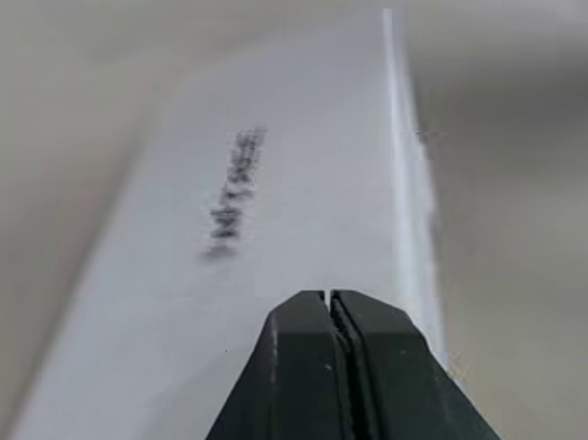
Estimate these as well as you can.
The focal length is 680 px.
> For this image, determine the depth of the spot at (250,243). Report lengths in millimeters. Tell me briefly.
The range from the camera to the spot at (250,243) is 138 millimeters.
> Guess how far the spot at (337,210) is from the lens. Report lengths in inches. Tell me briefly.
From the lens, the spot at (337,210) is about 5.7 inches away.
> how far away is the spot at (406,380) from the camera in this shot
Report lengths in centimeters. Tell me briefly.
From the lens, the spot at (406,380) is about 6.9 centimeters away.
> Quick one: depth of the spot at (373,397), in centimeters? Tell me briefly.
The distance from the camera to the spot at (373,397) is 6.7 centimeters.
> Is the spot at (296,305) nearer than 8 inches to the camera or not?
Yes.
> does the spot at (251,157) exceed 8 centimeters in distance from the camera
Yes.
